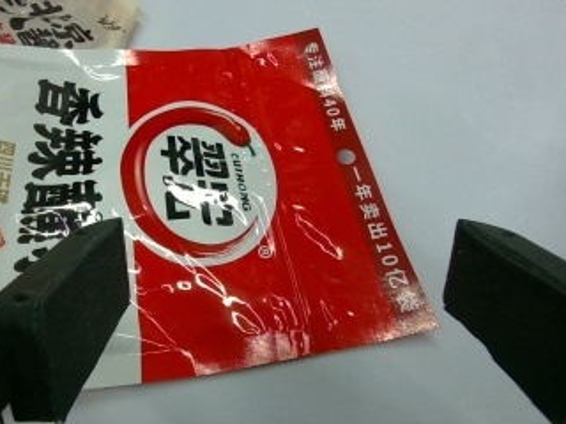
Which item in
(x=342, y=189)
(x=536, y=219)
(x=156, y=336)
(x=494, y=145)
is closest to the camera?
(x=156, y=336)

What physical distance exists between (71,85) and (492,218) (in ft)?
0.653

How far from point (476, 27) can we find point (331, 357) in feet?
0.861

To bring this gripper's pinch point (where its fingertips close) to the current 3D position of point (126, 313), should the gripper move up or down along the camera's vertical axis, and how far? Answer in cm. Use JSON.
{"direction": "down", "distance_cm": 2.7}

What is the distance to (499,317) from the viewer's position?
3.23 inches

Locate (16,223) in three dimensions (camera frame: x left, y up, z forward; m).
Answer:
(0.091, -0.004, 0.123)

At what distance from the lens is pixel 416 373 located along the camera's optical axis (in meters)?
0.133

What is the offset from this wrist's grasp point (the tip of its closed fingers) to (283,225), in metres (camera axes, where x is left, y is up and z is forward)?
(0.000, 0.001, 0.040)

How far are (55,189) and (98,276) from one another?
79 millimetres

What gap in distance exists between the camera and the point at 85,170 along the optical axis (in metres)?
0.144

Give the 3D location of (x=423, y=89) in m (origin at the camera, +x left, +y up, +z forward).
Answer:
(-0.080, 0.070, 0.226)

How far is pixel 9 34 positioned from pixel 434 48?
0.240 m

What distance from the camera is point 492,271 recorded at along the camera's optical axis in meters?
0.084

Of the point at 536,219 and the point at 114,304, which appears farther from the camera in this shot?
the point at 536,219

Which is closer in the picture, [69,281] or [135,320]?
[69,281]

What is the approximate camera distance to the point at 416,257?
160 millimetres

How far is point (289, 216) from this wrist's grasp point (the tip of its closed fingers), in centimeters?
4.3

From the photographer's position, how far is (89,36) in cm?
18.8

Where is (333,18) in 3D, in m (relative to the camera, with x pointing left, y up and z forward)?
(-0.032, 0.126, 0.251)

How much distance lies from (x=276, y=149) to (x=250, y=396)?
3.99 inches

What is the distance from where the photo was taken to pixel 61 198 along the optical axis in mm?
134

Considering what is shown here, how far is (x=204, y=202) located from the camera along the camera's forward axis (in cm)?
15.0

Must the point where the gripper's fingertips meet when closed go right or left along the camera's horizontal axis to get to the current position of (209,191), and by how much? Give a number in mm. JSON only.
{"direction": "left", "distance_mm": 29}

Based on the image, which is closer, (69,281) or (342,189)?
(69,281)

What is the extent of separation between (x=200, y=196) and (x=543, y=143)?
0.621ft

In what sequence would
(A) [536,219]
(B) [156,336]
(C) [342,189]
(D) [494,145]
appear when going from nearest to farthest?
(B) [156,336] < (C) [342,189] < (A) [536,219] < (D) [494,145]

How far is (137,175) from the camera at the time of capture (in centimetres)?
14.9
